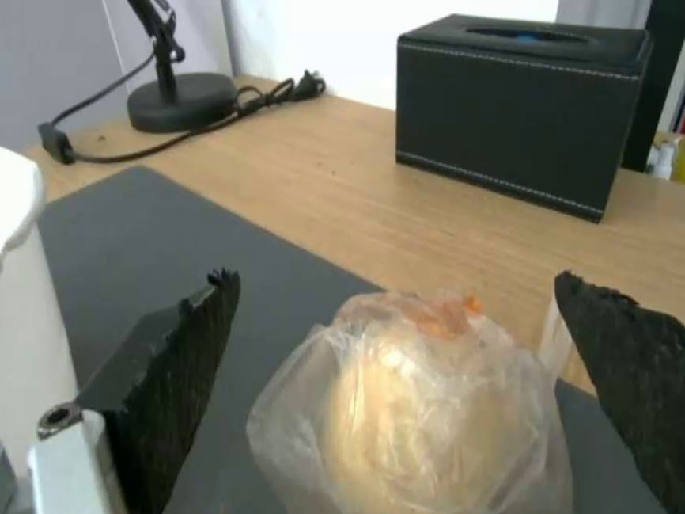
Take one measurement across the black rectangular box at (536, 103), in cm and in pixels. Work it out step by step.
Physical size ≈ 20.2 cm
Edges: (397, 65), (630, 129)
Size in pixels = sqrt((630 - 397)^2 + (129 - 65)^2) = 242 px
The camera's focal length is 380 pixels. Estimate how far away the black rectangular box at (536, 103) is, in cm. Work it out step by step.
Distance from the camera = focal length * physical size / size in pixels = 380 * 20.2 / 242 = 31.7 cm
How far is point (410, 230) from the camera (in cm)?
30.5
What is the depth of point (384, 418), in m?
0.130
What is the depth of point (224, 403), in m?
0.202
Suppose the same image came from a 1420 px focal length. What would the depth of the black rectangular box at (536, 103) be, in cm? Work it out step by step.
Distance from the camera = focal length * physical size / size in pixels = 1420 * 20.2 / 242 = 118.5 cm
